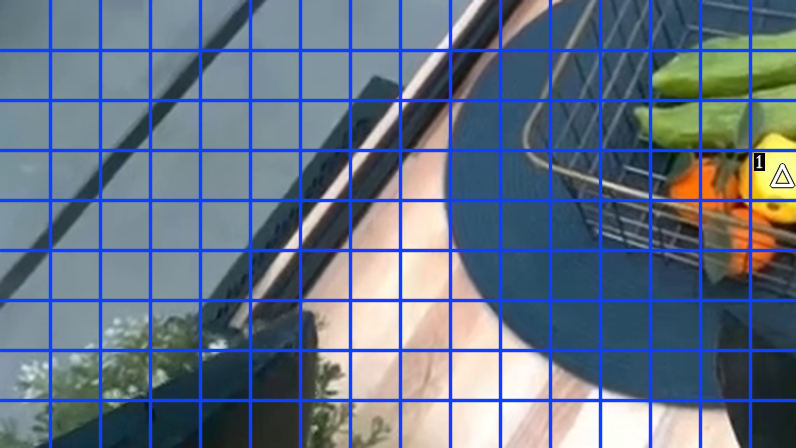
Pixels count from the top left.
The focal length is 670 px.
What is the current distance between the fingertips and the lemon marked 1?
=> about 14.3 inches
